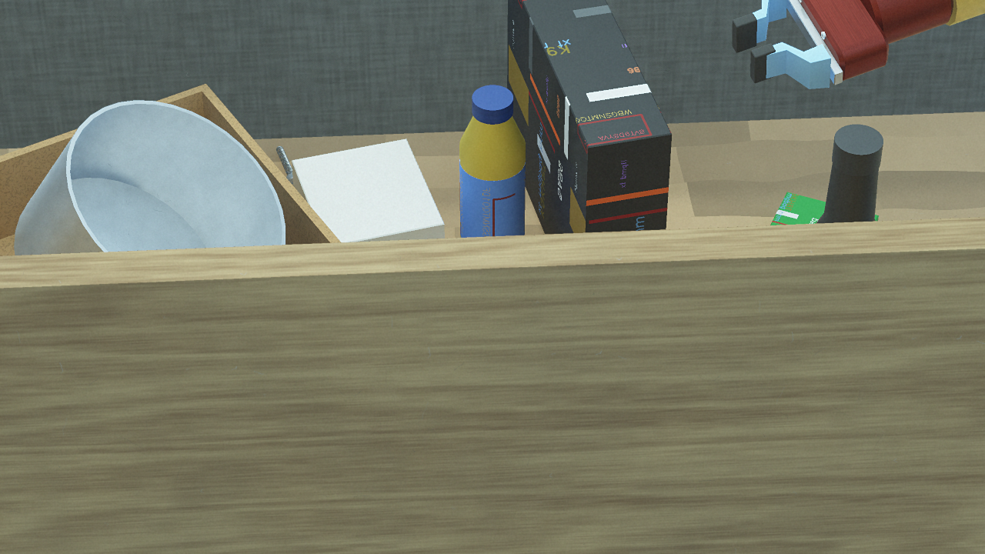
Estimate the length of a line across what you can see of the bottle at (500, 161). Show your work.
Physical size ≈ 4.8 cm
Opposite edges: (459, 161), (525, 161)
Size in the image = 525 - 459 = 66 px
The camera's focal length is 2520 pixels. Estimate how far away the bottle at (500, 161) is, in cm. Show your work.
Depth = focal length · physical size / size in the image = 2520 · 4.8 / 66 = 183.3 cm
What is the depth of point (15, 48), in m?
2.230
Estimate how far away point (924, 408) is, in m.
1.114
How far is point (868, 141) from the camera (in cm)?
154.0
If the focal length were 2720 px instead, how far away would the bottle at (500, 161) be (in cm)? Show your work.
Depth = focal length · physical size / size in the image = 2720 · 4.8 / 66 = 197.8 cm
